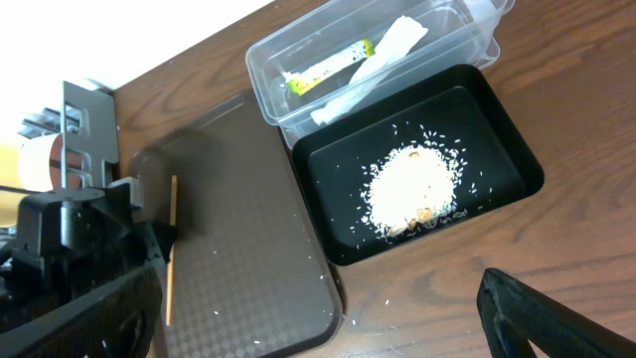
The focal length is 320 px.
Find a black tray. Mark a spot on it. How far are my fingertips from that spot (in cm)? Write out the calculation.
Where the fingertips would meet: at (314, 296), depth ≈ 9.5 cm
Black tray: at (449, 103), depth ≈ 44.2 cm
Forward = object depth - fingertip depth = 44.2 - 9.5 = 34.7 cm
Right of the fingertips ≈ 18.6 cm
Down from the fingertips ≈ -13.6 cm
Straight-line distance = √(forward² + right² + down²) = √(34.7² + 18.6² + (-13.6)²) = 41.7 cm
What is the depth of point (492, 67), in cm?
43.8
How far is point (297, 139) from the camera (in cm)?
49.7
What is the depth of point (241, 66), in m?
0.577
